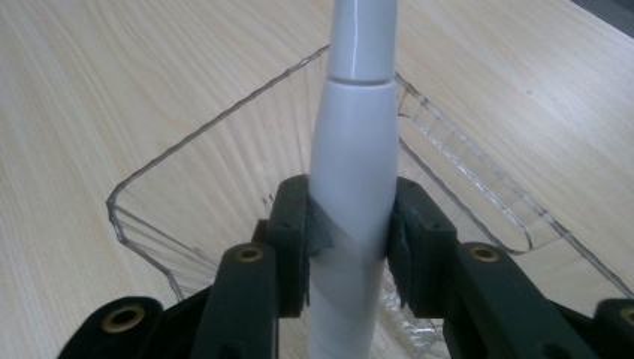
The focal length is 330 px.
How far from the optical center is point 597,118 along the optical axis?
23.3 cm

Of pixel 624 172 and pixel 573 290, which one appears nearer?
pixel 573 290

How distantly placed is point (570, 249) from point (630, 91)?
0.147 metres

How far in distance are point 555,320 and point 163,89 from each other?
0.860 feet

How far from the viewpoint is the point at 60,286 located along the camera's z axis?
18.3 centimetres

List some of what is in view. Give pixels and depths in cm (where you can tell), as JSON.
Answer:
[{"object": "clear plastic box", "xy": [187, 157]}, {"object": "white electric toothbrush", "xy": [353, 163], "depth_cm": 8.2}]

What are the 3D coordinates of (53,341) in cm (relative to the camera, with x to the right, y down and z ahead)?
(-14.0, 8.6, 17.1)

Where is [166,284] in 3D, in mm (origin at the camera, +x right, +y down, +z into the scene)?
(-85, 60, 184)

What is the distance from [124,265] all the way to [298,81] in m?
0.169

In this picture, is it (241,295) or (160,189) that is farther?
(160,189)

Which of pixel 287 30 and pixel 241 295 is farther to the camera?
pixel 287 30

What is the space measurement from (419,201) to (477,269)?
0.026 meters

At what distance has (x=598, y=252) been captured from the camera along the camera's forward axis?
192 millimetres

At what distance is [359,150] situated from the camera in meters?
0.081

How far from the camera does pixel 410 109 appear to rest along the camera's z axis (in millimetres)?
236

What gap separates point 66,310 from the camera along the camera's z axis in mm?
178

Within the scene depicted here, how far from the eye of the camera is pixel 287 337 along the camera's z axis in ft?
0.563

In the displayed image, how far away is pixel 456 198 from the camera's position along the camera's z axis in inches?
8.14
